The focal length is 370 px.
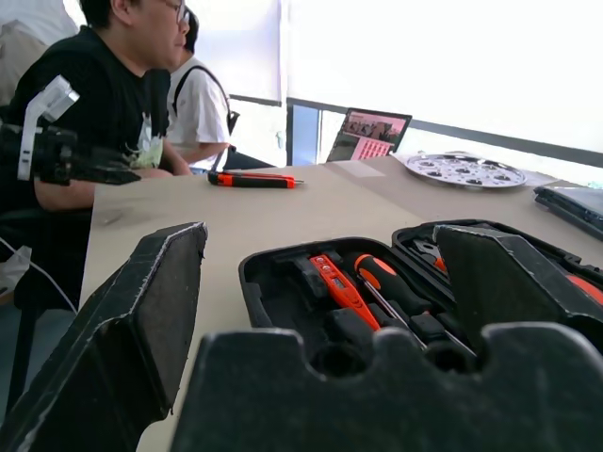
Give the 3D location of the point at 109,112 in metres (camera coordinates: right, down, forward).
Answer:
(-0.383, -0.228, 0.756)

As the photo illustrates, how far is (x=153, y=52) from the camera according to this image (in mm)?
814

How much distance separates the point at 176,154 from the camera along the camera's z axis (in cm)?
97.5

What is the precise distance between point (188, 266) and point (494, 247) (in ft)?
0.218

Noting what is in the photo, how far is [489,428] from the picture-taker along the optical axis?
0.039 metres

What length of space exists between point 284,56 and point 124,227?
4.405 ft

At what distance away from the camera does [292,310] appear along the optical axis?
280mm

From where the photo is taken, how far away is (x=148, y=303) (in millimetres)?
62

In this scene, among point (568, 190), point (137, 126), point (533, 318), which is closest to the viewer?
point (533, 318)

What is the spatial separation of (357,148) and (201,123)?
0.518 meters

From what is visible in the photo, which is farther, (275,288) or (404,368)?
(275,288)

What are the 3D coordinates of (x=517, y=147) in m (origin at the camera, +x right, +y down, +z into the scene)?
(0.498, -0.172, 0.831)

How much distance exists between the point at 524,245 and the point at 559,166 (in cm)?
87.2

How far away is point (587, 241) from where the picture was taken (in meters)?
0.444

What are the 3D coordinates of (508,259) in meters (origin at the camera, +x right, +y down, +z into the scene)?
(0.040, 0.007, 0.070)

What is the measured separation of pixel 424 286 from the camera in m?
0.288

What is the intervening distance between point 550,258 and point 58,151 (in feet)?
1.620

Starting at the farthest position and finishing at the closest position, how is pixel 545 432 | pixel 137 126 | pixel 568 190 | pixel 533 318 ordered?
pixel 137 126 → pixel 568 190 → pixel 533 318 → pixel 545 432

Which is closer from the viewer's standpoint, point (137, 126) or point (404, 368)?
point (404, 368)

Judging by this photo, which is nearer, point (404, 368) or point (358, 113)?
point (404, 368)

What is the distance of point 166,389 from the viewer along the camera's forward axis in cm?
6.7

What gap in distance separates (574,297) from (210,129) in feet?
4.131

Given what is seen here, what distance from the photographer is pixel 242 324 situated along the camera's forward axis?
281 millimetres
